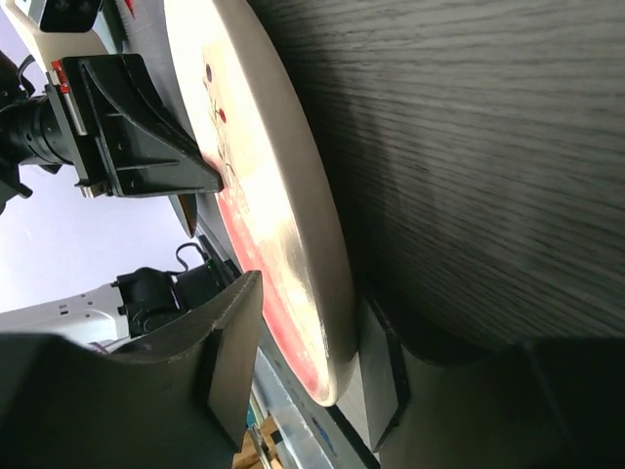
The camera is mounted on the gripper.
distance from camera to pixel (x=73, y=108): 261 millimetres
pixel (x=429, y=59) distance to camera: 80 millimetres
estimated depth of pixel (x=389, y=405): 75 millimetres
